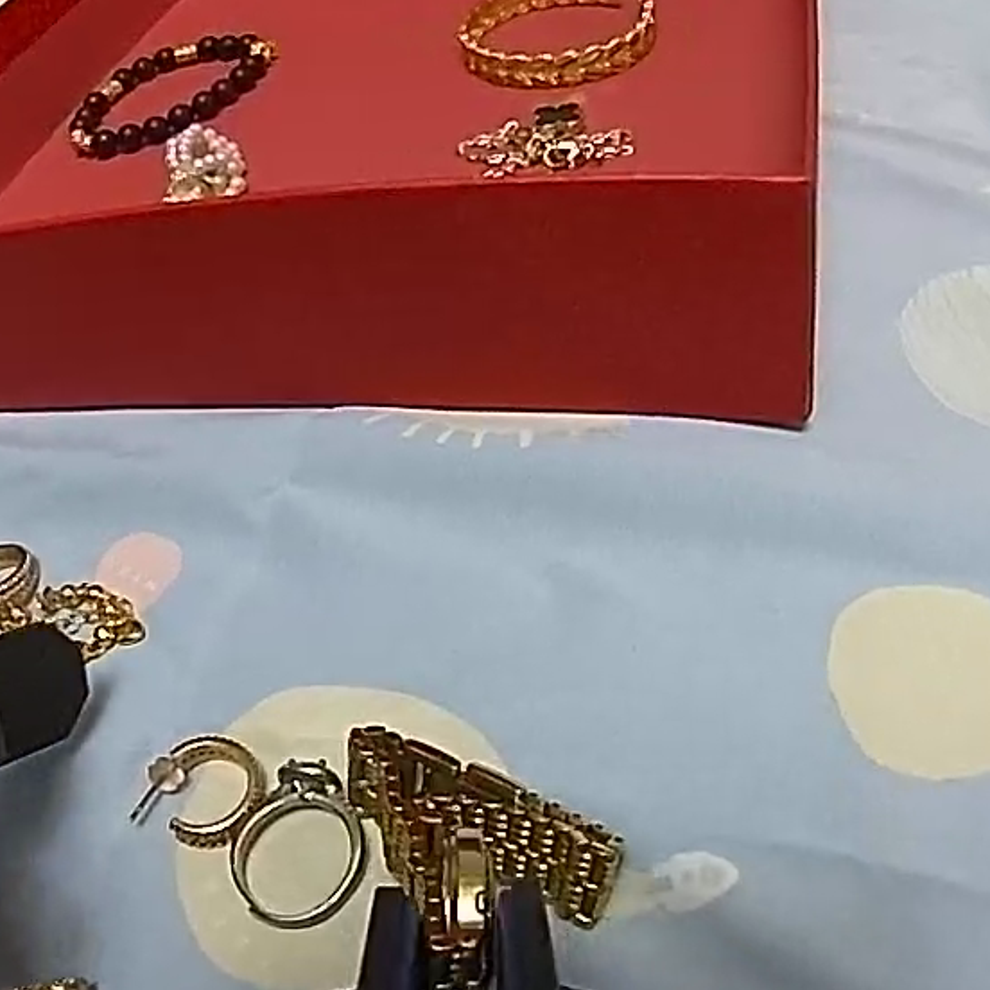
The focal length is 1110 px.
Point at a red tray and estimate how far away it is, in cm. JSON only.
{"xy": [312, 327], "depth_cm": 18.8}
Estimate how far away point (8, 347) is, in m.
0.210
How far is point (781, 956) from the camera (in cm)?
13.1
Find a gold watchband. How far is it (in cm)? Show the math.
Position in the image: (483, 840)
Opposite edges: (396, 882), (573, 812)
Size in the image = sqrt((573 - 396)^2 + (882 - 812)^2) = 190 px
True size ≈ 2.5 cm
Depth = focal length * true size / size in the image = 1110 * 2.5 / 190 = 14.6 cm
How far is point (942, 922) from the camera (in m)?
0.129
